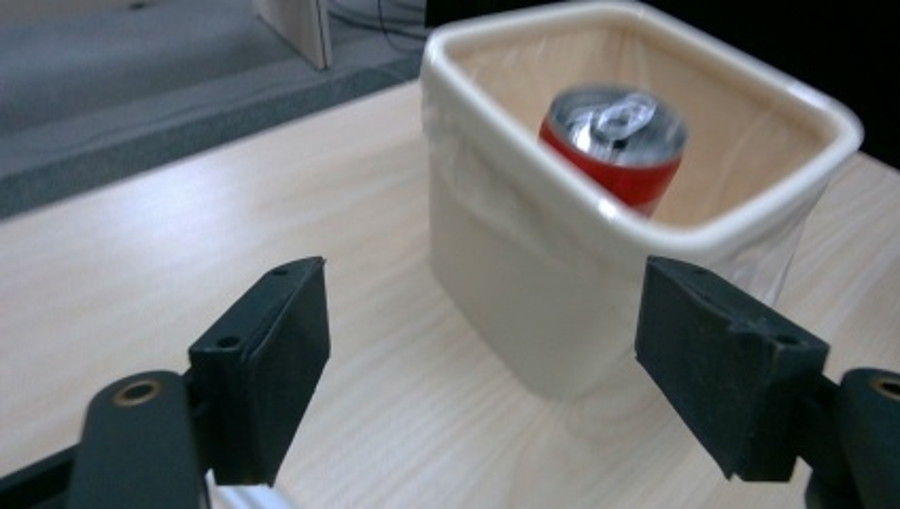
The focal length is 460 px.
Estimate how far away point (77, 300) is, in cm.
28.2
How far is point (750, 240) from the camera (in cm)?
16.9
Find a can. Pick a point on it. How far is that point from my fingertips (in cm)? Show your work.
Where the fingertips would meet: pixel (489, 285), depth ~ 11.4 cm
Can: pixel (614, 130), depth ~ 17.7 cm
Ahead = object depth - fingertip depth = 17.7 - 11.4 = 6.3 cm
Right of the fingertips ~ 5.4 cm
Down from the fingertips ~ -5.5 cm
Distance = sqrt(ahead**2 + right**2 + down**2) = sqrt(6.3**2 + 5.4**2 + (-5.5)**2) = 10.0 cm
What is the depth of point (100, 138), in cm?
137.2
